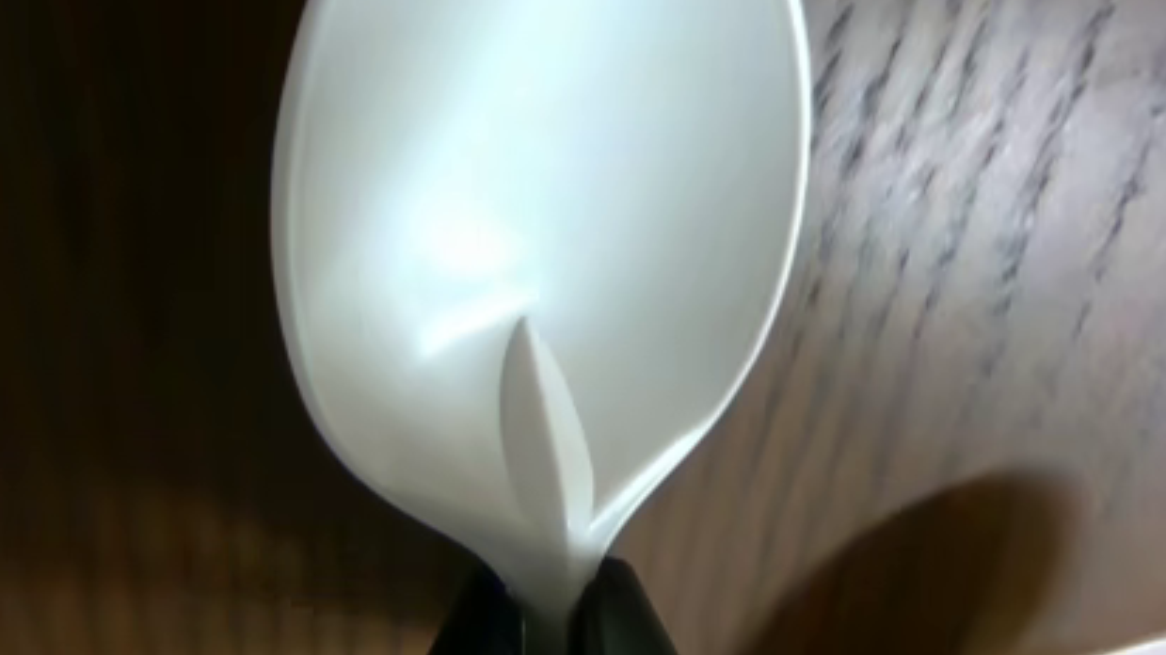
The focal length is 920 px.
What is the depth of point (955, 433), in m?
0.09
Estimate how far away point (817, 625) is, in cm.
10.4
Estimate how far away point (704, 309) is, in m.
0.08
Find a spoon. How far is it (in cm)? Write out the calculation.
Pixel: (543, 134)
Edges: (280, 303), (774, 303)
Span in pixels = 774 - 280 = 494 px
Real span ≈ 3.9 cm
Depth = focal length · real span / span in pixels = 920 · 3.9 / 494 = 7.3 cm
